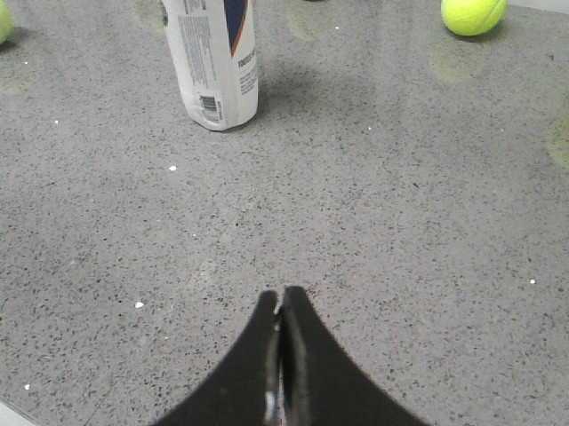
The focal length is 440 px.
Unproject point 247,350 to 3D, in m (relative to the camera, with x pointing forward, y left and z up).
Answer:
(0.083, 0.006, -0.028)

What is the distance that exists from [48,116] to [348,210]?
319mm

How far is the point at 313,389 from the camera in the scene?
0.070m

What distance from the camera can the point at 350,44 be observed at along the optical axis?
517mm

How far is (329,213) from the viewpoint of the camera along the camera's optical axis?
0.352m

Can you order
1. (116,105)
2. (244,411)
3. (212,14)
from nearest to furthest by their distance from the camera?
(244,411)
(212,14)
(116,105)

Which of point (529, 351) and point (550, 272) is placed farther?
point (550, 272)

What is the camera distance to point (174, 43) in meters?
0.364

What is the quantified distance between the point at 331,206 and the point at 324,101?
0.140 m

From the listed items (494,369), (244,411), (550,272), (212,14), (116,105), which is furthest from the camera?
(116,105)

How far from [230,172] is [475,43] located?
0.336 meters

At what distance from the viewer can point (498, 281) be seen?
30.6cm

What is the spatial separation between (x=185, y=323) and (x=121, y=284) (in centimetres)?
5.9

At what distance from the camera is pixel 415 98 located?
44.6 centimetres

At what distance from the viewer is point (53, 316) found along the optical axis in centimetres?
30.1

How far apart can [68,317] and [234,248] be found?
0.122 metres

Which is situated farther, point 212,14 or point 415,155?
point 415,155

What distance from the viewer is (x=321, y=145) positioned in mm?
405

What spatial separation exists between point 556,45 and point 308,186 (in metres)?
0.357

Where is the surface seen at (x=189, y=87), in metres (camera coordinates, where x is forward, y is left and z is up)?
(0.388, 0.081, 0.102)

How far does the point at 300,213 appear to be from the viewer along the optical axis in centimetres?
35.3

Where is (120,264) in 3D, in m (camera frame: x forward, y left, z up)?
(0.326, 0.119, -0.046)

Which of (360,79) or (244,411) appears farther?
(360,79)
